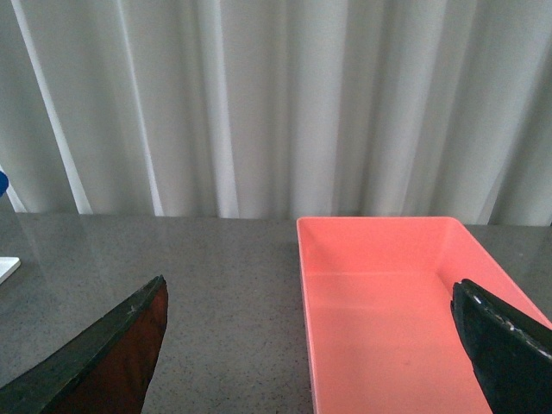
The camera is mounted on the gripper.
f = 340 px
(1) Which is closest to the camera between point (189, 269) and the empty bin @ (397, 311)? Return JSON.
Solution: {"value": "empty bin @ (397, 311)"}
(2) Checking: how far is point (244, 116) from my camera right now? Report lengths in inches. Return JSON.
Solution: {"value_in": 24.2}
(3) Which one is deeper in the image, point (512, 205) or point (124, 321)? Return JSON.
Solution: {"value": "point (512, 205)"}
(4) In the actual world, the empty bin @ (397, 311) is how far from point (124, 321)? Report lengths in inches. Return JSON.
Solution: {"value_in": 18.5}
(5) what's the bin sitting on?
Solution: It's sitting on the grey speckled table.
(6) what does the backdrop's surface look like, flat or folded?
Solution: vertical folds, like a curtain
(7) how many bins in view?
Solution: one
